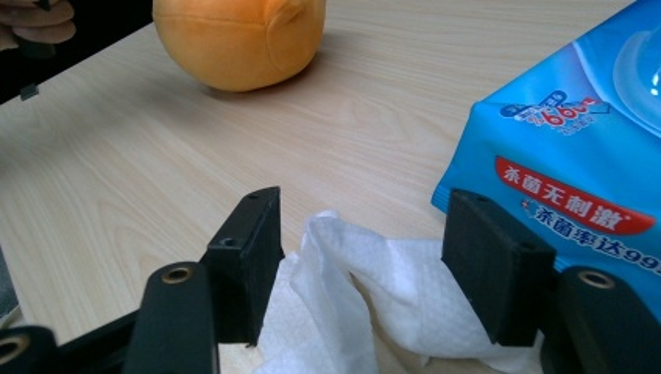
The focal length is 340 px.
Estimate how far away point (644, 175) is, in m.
0.103
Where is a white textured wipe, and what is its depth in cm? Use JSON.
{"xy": [441, 331], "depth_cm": 12.0}
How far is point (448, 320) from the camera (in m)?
0.120
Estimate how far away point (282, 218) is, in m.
0.204
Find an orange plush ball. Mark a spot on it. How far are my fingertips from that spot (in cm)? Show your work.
Where the fingertips would meet: pixel (356, 206), depth ≈ 11.2 cm
Orange plush ball: pixel (242, 42), depth ≈ 25.2 cm
Ahead = object depth - fingertip depth = 25.2 - 11.2 = 14.0 cm
Right of the fingertips ≈ -7.4 cm
Down from the fingertips ≈ -11.4 cm
Total distance = sqrt(ahead^2 + right^2 + down^2) = sqrt(14.0^2 + (-7.4)^2 + (-11.4)^2) = 19.5 cm
